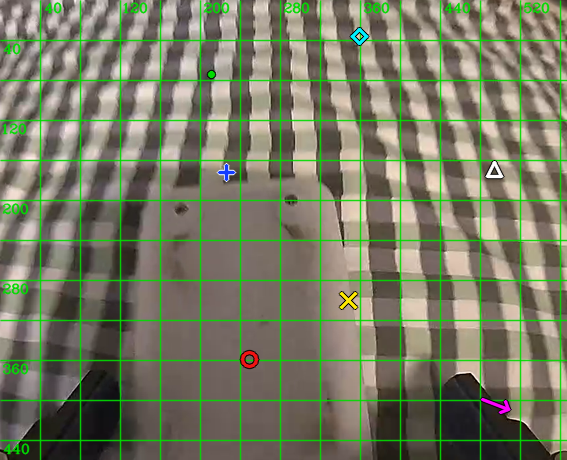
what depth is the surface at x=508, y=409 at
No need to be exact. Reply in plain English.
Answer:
The camera is 4 inches from the surface at x=508, y=409.
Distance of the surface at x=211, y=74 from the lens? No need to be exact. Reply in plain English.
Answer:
About 7 inches from the camera.
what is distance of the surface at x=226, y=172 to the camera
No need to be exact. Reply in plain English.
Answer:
It's roughly 6 inches from the lens.
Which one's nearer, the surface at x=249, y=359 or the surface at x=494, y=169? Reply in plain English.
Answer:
That's the surface at x=249, y=359.
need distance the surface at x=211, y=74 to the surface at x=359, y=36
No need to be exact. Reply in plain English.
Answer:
Approximately 3 inches.
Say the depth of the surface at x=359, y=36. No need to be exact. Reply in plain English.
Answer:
Estimated at 8 inches.
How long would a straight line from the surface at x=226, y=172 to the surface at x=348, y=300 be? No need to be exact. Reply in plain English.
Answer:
About 3 inches, straight-line.
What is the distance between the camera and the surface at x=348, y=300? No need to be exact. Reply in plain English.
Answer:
That's 5 inches.
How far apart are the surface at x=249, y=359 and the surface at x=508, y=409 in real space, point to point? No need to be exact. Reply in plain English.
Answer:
I'd say 4 inches.
